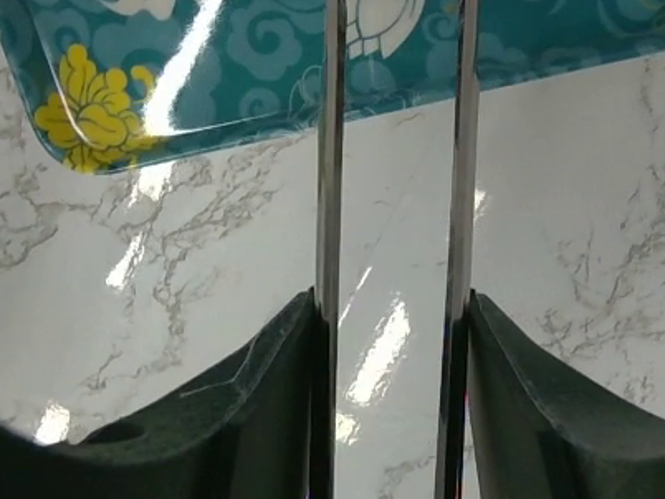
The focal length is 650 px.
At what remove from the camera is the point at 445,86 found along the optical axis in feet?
0.799

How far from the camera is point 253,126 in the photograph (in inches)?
10.10

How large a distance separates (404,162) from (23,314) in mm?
180

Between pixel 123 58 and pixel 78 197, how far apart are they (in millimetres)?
62

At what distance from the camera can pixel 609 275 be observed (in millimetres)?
263

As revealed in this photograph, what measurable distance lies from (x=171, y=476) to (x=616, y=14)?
0.237 metres

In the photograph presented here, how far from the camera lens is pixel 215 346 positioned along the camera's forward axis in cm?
29.4

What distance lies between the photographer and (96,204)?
279mm

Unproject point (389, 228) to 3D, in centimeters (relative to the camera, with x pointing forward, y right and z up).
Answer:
(26.8, 2.4, 0.9)

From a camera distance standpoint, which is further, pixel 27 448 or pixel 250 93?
pixel 250 93

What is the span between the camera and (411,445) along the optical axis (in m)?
0.298

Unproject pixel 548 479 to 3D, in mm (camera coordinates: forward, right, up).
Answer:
(65, 22, -24)

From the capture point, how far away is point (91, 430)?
314 millimetres

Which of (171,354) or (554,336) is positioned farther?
(171,354)

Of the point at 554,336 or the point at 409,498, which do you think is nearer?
the point at 554,336

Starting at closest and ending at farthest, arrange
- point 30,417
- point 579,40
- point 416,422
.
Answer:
point 579,40 < point 416,422 < point 30,417

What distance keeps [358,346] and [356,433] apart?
0.044 meters

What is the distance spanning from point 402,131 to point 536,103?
0.177 feet

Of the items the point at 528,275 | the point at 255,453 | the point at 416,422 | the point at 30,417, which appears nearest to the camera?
the point at 255,453

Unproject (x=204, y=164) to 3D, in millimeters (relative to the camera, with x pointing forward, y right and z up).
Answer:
(269, -52, 35)

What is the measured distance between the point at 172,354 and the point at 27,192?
0.300ft

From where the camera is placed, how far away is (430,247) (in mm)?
268

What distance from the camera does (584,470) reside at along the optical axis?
0.053 metres
